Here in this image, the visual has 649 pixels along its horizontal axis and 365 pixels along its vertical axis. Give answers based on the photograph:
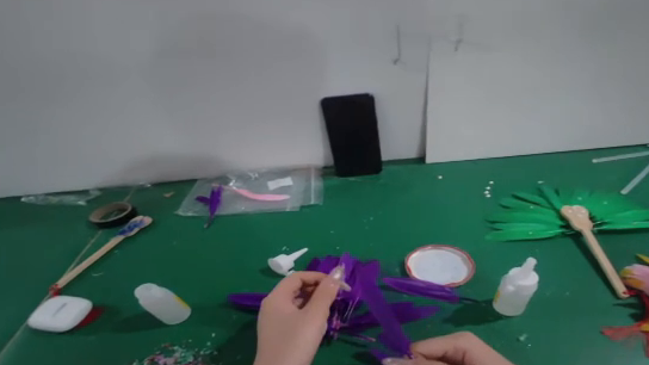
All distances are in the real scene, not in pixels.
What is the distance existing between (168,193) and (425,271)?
454 millimetres

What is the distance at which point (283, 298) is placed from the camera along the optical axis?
29.8cm

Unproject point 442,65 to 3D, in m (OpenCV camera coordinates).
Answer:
(0.156, -0.203, 0.502)

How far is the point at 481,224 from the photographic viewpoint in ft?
1.500

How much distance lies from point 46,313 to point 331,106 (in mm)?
468

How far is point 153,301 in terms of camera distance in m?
0.375

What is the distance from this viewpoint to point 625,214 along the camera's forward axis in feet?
1.409

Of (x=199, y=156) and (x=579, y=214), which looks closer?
(x=579, y=214)

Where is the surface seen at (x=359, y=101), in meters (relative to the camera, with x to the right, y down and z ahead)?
(0.052, -0.149, 0.543)

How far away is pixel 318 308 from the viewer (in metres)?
0.288

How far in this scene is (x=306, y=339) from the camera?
0.267 m

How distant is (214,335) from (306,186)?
1.022 ft

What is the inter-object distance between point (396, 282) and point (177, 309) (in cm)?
22.8

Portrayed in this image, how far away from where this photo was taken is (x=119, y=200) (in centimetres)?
66.1

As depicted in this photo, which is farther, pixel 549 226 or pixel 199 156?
pixel 199 156

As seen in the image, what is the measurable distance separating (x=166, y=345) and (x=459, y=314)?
293mm

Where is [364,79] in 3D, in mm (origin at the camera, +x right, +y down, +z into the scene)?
(57, -183, 523)

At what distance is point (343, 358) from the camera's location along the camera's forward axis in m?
0.323

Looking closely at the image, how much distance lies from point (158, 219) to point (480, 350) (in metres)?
0.505

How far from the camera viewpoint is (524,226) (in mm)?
439
